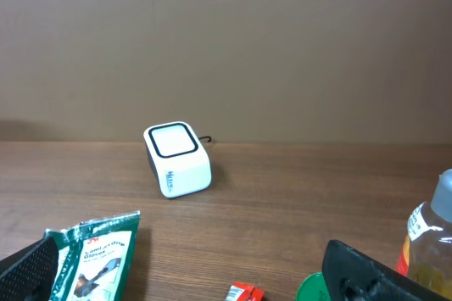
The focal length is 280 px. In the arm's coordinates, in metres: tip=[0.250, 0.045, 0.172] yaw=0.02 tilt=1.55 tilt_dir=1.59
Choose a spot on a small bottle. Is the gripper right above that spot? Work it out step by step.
Small bottle: at (435, 229)
Spot straight below the gripper: below the image
Error right in the image ~ 0.159 m
Error up in the image ~ 0.072 m
Image right, in the arm's axes = (cos(yaw), sin(yaw)) = (cos(0.02), sin(0.02)) = (1.000, 0.020)
Image up, in the arm's axes = (-sin(yaw), cos(yaw)) = (-0.020, 1.000)
Move = error right * image right + error up * image up = 0.159 * (1.000, 0.020) + 0.072 * (-0.020, 1.000) = (0.158, 0.075) m
Goal = tip + move = (0.250, 0.045) + (0.158, 0.075) = (0.408, 0.120) m
Length of the move = sqrt(0.158**2 + 0.075**2) = 0.175 m
Lined up (within 0.02 m)? 0.175 >= 0.02, so no
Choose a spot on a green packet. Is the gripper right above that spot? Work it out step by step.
Green packet: at (92, 253)
Spot straight below the gripper: below the image
Error right in the image ~ -0.128 m
Error up in the image ~ 0.168 m
Image right, in the arm's axes = (cos(yaw), sin(yaw)) = (cos(0.02), sin(0.02)) = (1.000, 0.020)
Image up, in the arm's axes = (-sin(yaw), cos(yaw)) = (-0.020, 1.000)
Move = error right * image right + error up * image up = -0.128 * (1.000, 0.020) + 0.168 * (-0.020, 1.000) = (-0.131, 0.165) m
Goal = tip + move = (0.250, 0.045) + (-0.131, 0.165) = (0.119, 0.210) m
Length of the move = sqrt((-0.131)**2 + 0.165**2) = 0.211 m
Lined up (within 0.02 m)? 0.211 >= 0.02, so no
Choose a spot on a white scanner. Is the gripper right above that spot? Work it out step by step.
White scanner: at (175, 161)
Spot straight below the gripper: below the image
Error right in the image ~ -0.034 m
Error up in the image ~ 0.323 m
Image right, in the arm's axes = (cos(yaw), sin(yaw)) = (cos(0.02), sin(0.02)) = (1.000, 0.020)
Image up, in the arm's axes = (-sin(yaw), cos(yaw)) = (-0.020, 1.000)
Move = error right * image right + error up * image up = -0.034 * (1.000, 0.020) + 0.323 * (-0.020, 1.000) = (-0.040, 0.322) m
Goal = tip + move = (0.250, 0.045) + (-0.040, 0.322) = (0.210, 0.367) m
Length of the move = sqrt((-0.040)**2 + 0.322**2) = 0.324 m
Lined up (within 0.02 m)? 0.324 >= 0.02, so no
